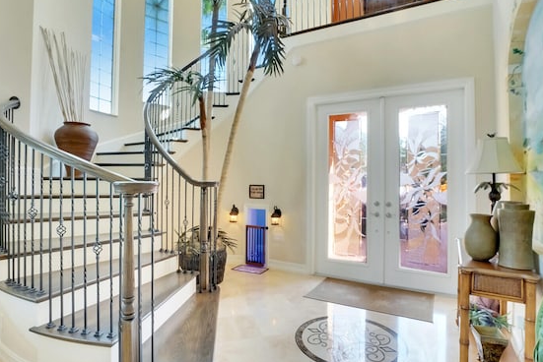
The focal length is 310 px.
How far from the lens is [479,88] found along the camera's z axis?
10.6 ft

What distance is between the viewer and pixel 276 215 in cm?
428

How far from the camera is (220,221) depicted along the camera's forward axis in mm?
4637

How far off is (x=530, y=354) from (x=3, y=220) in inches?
132

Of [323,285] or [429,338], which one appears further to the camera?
[323,285]

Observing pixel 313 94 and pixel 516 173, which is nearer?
pixel 516 173

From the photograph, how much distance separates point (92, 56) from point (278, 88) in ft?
9.02

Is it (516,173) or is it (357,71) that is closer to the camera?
(516,173)

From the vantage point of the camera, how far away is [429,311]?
9.86ft

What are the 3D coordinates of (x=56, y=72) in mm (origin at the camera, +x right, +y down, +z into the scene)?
(-2589, -1311, 3760)

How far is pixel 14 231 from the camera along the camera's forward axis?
2.03 meters

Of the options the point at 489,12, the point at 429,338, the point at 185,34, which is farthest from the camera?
the point at 185,34

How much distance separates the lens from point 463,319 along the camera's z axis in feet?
5.94

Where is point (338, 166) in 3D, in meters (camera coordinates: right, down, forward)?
(0.86, -0.18, 4.03)

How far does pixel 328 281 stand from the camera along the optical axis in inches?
152

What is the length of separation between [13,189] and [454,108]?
406 centimetres

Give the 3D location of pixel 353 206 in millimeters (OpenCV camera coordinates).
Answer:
(1018, 314, 3922)

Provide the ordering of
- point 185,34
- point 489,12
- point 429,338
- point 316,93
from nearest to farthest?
point 429,338
point 489,12
point 316,93
point 185,34

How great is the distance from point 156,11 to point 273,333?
5.53 metres

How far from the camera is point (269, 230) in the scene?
4.39 metres

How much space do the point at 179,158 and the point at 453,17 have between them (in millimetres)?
3731

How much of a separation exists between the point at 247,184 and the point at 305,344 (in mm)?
2546

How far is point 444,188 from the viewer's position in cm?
343
